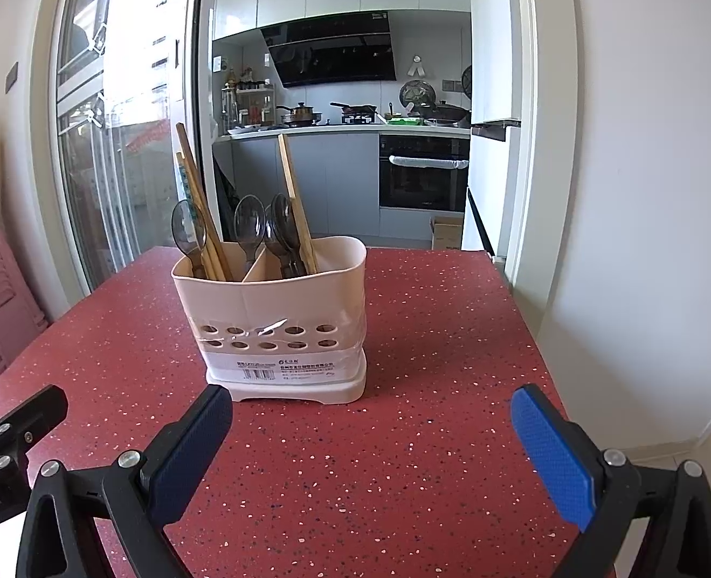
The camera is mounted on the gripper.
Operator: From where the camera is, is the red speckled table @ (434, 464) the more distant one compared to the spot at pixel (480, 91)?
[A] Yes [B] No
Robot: [B] No
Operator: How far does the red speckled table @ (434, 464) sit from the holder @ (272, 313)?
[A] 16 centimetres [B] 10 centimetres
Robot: [A] 16 centimetres
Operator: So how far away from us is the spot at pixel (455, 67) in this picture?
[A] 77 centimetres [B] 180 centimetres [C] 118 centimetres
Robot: [B] 180 centimetres
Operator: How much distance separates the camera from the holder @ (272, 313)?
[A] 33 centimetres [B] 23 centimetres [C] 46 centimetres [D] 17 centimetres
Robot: [B] 23 centimetres
